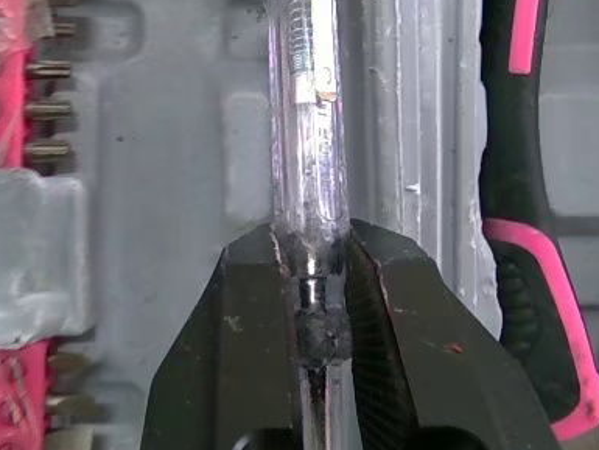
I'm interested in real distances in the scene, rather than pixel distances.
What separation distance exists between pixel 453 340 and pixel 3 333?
0.268 feet

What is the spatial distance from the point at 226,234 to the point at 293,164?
28 mm

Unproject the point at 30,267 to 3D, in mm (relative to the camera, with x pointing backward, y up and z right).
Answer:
(-110, -8, -50)

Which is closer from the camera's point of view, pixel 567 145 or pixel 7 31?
pixel 7 31

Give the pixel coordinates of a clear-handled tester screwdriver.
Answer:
[299,83]

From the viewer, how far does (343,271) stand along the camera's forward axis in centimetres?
9.7

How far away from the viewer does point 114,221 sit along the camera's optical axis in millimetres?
118

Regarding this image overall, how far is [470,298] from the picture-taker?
0.384ft

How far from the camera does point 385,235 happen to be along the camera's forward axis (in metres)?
0.094

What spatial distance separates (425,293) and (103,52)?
80 mm

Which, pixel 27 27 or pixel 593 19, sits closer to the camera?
pixel 27 27

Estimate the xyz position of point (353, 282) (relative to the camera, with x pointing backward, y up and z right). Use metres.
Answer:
(-0.090, -0.008, 0.008)

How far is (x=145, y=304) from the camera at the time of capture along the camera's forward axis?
12.0 cm

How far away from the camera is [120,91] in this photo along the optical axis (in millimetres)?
118

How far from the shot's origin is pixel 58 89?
11.4 centimetres

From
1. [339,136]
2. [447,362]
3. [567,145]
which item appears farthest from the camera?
[567,145]

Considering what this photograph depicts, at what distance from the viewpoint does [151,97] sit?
4.68 inches
